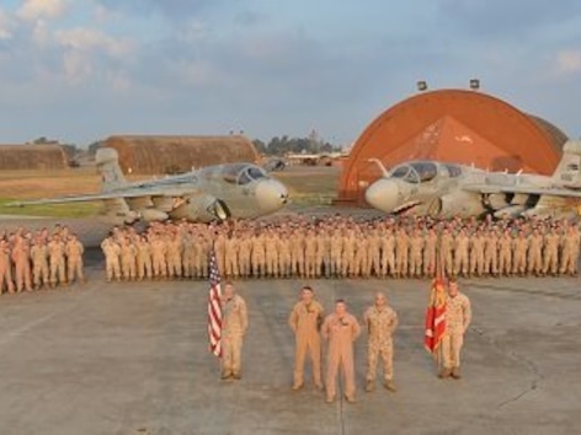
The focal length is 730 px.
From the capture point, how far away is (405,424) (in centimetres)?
804

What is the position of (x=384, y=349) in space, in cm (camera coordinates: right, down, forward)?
(117, 164, 906)

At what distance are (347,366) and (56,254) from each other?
973cm

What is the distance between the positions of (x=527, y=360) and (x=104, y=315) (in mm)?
7671

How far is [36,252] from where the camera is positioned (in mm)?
16277

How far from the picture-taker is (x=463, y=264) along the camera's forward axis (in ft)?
54.3

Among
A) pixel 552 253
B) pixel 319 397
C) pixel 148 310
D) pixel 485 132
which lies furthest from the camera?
pixel 485 132

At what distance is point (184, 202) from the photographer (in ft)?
72.5

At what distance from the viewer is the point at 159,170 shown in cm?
7192

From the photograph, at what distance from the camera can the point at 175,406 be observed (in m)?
8.81

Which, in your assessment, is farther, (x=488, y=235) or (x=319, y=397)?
(x=488, y=235)

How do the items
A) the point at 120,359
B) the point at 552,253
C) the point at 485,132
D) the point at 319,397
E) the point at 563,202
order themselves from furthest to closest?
1. the point at 485,132
2. the point at 563,202
3. the point at 552,253
4. the point at 120,359
5. the point at 319,397

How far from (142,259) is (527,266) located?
8949mm

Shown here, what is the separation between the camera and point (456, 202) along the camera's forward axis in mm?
21235

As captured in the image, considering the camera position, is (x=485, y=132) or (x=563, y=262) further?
(x=485, y=132)

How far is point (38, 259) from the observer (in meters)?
16.2

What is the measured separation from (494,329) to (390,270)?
4686 mm

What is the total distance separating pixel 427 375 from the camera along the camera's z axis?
980cm

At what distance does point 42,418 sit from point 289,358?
11.7 ft

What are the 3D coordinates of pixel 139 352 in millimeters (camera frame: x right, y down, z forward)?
(-2279, 2043, 11239)

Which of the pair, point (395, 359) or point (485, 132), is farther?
point (485, 132)

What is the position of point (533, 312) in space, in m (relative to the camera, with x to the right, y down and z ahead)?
(4.51, 1.77, 13.40)

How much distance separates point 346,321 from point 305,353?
1.15 m
